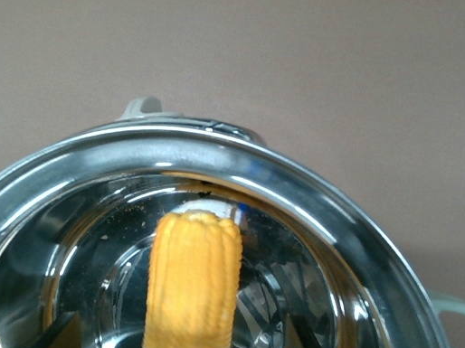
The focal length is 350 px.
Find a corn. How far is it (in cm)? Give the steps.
Pixel: (189, 312)
Edges: (147, 309), (234, 316)
Size in the image = √((234 - 147)² + (316 - 309)²) = 87 px
Physical size ≈ 4.1 cm
Distance = focal length · physical size / size in the image = 350 · 4.1 / 87 = 16.5 cm
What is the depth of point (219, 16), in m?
0.274
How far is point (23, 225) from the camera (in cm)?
16.3
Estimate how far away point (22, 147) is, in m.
0.294
